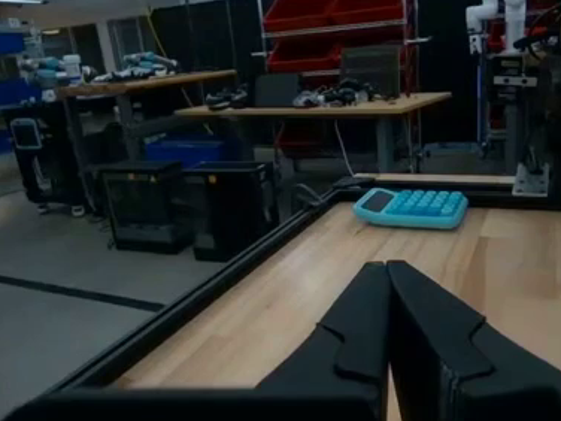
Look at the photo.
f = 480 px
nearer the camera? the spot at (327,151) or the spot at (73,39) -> the spot at (327,151)
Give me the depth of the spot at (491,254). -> 0.55 m
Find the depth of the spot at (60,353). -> 2.06 m
